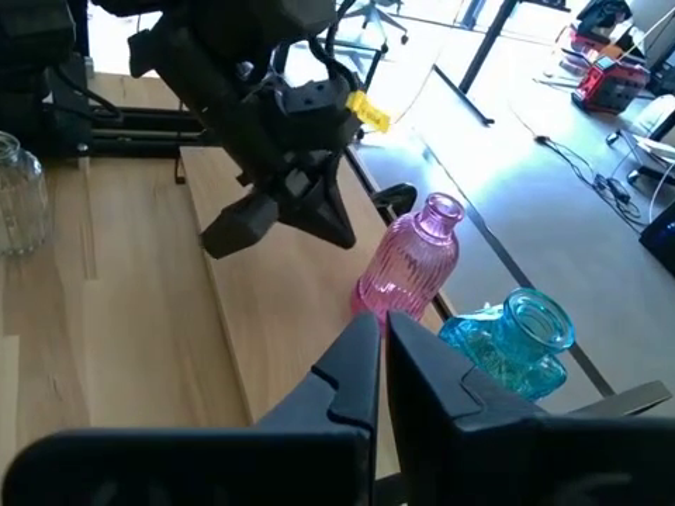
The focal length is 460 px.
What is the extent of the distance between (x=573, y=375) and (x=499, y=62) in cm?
304.1

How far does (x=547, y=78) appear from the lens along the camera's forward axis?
396.1 centimetres

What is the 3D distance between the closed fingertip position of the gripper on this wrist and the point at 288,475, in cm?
7.5

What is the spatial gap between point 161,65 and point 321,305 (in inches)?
8.82

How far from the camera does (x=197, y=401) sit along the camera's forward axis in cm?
35.6

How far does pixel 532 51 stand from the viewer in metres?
4.230

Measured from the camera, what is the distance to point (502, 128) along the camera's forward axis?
3.118m

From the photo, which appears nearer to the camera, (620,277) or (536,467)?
(536,467)

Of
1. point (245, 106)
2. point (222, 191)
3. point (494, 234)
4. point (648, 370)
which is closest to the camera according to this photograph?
point (245, 106)

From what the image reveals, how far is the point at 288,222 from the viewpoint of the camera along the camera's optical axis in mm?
359

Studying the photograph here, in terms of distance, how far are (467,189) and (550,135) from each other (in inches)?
49.56

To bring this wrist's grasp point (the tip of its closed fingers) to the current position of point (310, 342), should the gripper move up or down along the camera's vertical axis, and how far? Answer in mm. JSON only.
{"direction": "down", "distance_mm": 54}

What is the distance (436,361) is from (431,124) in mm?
2931

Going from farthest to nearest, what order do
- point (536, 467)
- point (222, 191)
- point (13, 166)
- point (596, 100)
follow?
point (596, 100) → point (222, 191) → point (13, 166) → point (536, 467)

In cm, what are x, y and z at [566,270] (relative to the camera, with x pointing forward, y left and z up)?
(220.3, -110.7, -8.5)

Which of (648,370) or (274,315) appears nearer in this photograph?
(274,315)

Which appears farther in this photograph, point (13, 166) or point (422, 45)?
point (422, 45)

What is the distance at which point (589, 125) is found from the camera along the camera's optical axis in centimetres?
362.5

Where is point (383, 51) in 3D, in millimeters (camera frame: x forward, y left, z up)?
(3167, -318, 1405)

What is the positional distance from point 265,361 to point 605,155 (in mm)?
3667

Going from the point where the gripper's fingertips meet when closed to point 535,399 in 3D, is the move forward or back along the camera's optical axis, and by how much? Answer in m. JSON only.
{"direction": "forward", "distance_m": 0.186}

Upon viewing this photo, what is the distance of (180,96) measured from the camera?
31.2 cm

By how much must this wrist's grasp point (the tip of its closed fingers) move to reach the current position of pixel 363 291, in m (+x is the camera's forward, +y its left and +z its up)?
(0.272, -0.011, -0.013)

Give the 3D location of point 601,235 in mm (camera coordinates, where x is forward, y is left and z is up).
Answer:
(2537, -1474, 99)

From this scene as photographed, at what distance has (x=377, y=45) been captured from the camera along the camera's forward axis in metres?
3.407

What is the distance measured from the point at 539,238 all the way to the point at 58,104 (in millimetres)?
2274

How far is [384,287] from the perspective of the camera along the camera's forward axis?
1.180 feet
